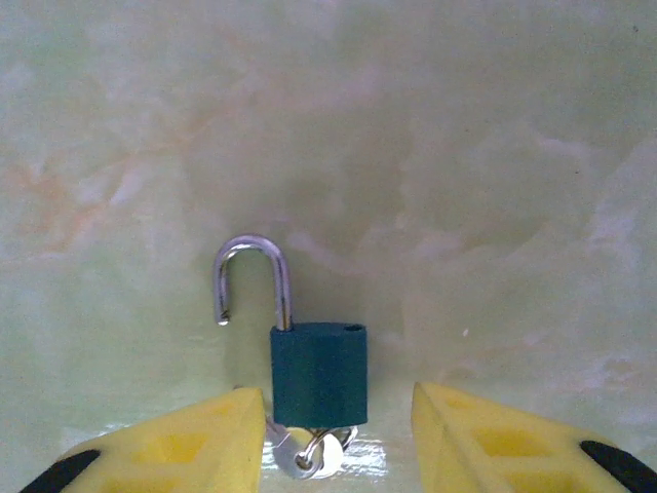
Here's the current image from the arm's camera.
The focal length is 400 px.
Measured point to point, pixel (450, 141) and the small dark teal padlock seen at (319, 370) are 2.6 inches apart.
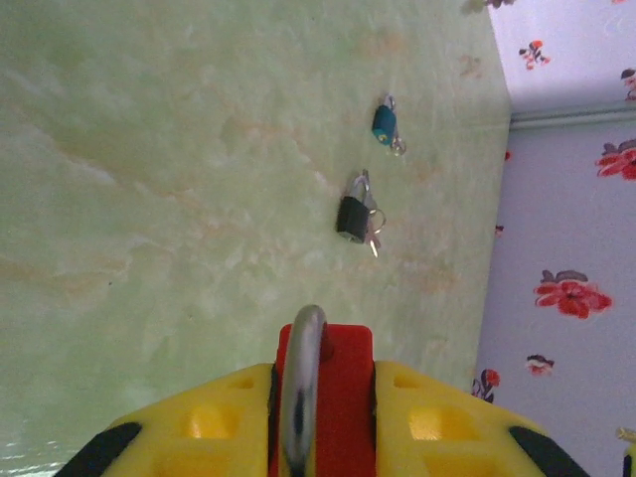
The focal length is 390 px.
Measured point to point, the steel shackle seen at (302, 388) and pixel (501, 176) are 32.1 inches apart.
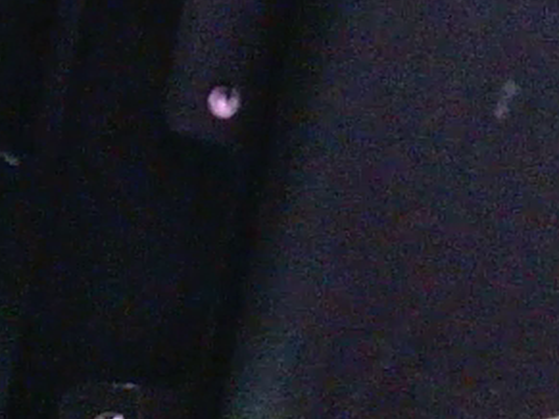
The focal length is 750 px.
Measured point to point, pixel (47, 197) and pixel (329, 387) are 1.0 inches apart.
